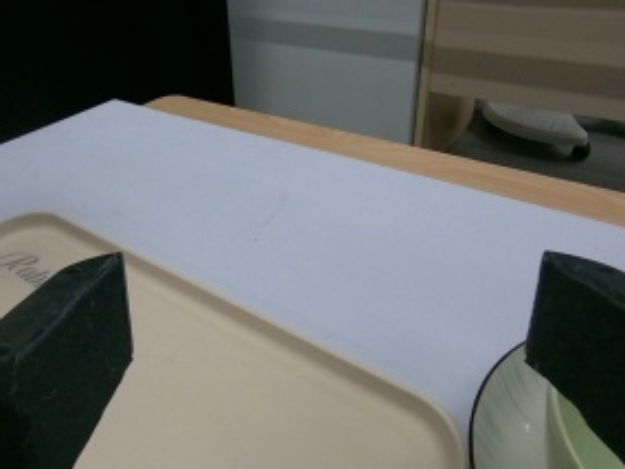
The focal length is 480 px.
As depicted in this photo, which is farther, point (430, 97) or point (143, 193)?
point (430, 97)

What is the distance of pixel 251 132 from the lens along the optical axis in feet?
1.874

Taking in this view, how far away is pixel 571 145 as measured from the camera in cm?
176.0

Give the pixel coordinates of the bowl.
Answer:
(580, 441)

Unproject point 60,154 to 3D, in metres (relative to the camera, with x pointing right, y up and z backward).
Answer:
(-0.274, 0.087, -0.503)

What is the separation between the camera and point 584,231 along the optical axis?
1.185ft

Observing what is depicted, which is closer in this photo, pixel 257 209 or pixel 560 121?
pixel 257 209

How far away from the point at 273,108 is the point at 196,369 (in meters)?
1.529

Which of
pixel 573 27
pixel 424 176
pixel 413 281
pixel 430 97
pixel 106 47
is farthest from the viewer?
pixel 430 97

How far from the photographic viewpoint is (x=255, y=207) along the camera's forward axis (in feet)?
1.316

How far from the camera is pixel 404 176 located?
0.440m

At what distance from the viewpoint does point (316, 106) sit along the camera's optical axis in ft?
5.253

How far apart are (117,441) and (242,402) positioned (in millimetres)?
63

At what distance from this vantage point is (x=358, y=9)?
1.379 m

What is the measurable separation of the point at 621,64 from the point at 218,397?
130.2cm

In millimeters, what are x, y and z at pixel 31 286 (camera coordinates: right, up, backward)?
(-195, -36, -319)

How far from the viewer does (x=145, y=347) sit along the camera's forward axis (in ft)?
0.891

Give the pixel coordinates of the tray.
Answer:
(237, 410)

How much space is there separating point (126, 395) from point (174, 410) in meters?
0.029
